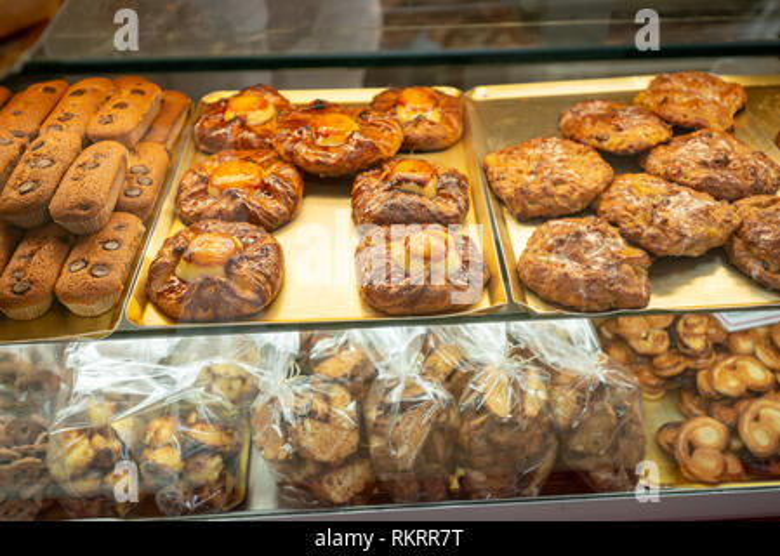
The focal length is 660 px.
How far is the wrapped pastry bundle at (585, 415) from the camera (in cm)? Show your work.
Opposite edges: (557, 320), (624, 490)
True size ≈ 17.0 cm
Size in the image = √((624 - 557)² + (490 - 320)²) = 183 px
Distance = focal length · true size / size in the image = 660 · 17.0 / 183 = 61.3 cm
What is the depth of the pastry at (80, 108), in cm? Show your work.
Opposite edges: (39, 134), (110, 80)
True size ≈ 8.0 cm
Size in the image = √((110 - 39)² + (134 - 80)²) = 89 px
Distance = focal length · true size / size in the image = 660 · 8.0 / 89 = 59.3 cm
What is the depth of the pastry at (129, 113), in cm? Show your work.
Opposite edges: (143, 79), (95, 142)
True size ≈ 7.2 cm
Size in the image = √((143 - 95)² + (142 - 79)²) = 79 px
Distance = focal length · true size / size in the image = 660 · 7.2 / 79 = 60.2 cm
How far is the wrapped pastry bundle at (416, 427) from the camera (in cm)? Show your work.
Opposite edges: (409, 332), (434, 500)
True size ≈ 15.5 cm
Size in the image = √((434 - 409)² + (500 - 332)²) = 170 px
Distance = focal length · true size / size in the image = 660 · 15.5 / 170 = 60.2 cm
